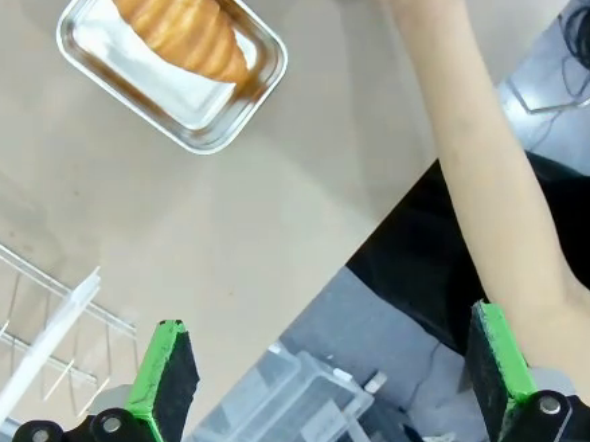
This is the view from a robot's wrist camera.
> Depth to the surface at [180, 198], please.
approximately 0.489 m
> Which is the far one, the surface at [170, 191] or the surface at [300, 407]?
the surface at [300, 407]
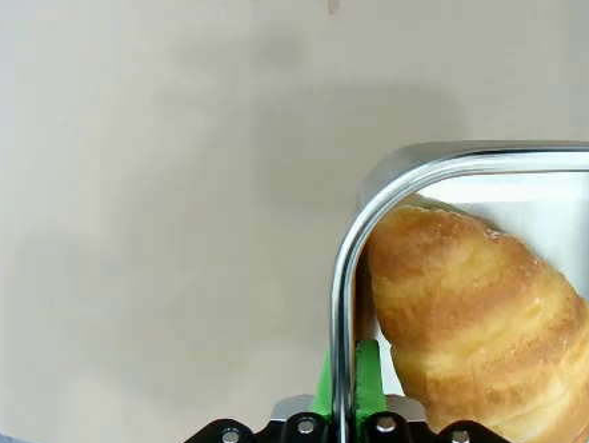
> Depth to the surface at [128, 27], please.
approximately 0.322 m
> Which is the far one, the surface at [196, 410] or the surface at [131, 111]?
the surface at [196, 410]
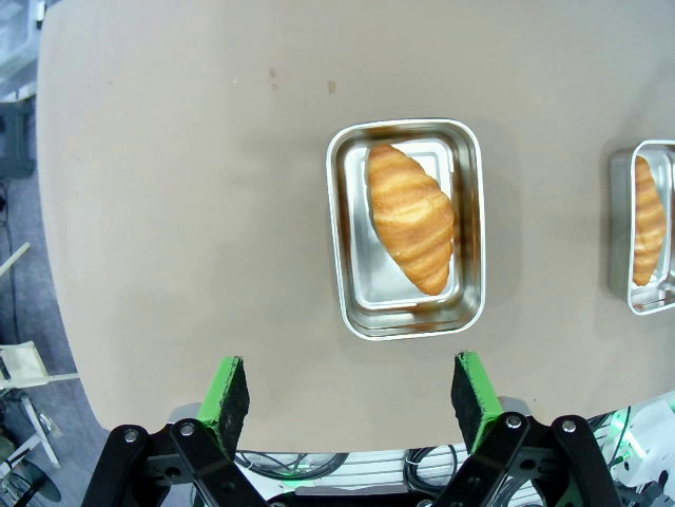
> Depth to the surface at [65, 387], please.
approximately 1.470 m
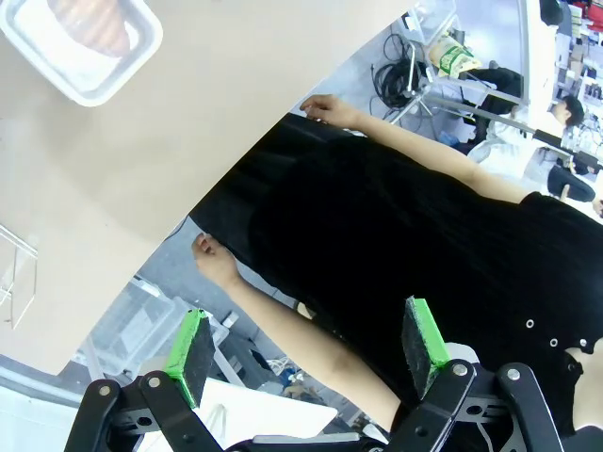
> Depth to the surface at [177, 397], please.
approximately 0.081 m
